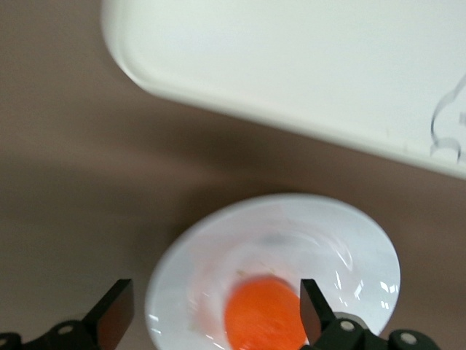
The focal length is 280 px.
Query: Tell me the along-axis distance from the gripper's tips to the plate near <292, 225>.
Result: 8.8 cm
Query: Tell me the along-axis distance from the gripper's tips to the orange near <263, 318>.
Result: 6.2 cm
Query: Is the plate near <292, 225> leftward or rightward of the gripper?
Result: right
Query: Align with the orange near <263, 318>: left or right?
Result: right
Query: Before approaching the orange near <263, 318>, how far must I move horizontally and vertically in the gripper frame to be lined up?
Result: right by 3.4 cm, down by 5.8 cm
